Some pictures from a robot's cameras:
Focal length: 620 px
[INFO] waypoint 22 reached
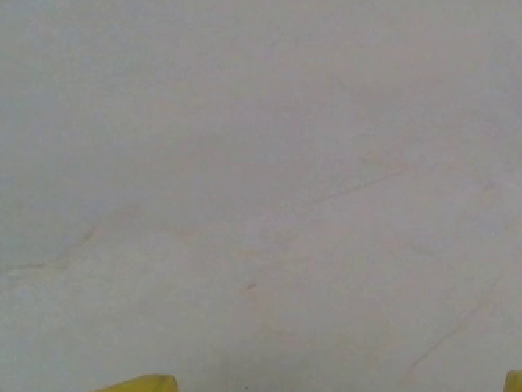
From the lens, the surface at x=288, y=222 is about 0.162 meters away.
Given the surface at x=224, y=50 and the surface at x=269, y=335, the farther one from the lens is the surface at x=224, y=50.
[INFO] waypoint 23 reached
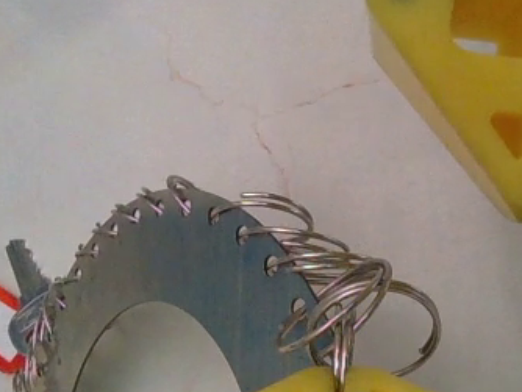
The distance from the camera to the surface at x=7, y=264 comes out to 0.244 meters.
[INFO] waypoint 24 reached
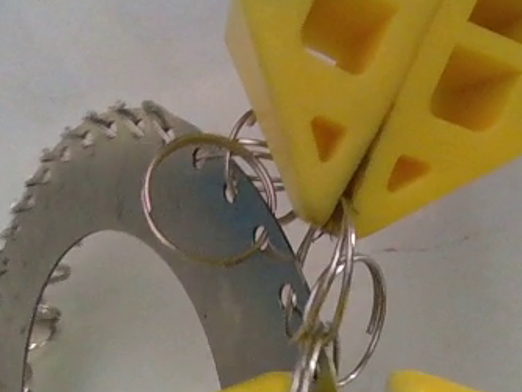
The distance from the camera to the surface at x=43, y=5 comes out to 0.292 meters.
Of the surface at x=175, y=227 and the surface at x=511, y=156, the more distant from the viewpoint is the surface at x=175, y=227.
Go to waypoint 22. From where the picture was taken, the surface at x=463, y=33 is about 0.182 meters away.
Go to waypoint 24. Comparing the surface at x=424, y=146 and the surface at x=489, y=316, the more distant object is the surface at x=489, y=316.
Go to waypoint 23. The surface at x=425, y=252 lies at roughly 0.166 meters from the camera.
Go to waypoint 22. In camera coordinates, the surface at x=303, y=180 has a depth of 0.166 meters.
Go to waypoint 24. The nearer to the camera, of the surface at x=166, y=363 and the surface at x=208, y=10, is the surface at x=166, y=363.
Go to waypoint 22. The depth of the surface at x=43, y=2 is 0.179 meters.
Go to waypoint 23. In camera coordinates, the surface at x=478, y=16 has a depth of 0.078 meters.
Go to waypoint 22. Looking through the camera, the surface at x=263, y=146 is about 0.168 meters away.
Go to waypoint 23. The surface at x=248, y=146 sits 0.211 meters from the camera.
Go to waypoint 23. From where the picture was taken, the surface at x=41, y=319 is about 0.202 meters away.
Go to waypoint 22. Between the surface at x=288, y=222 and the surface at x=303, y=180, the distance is 0.013 meters.
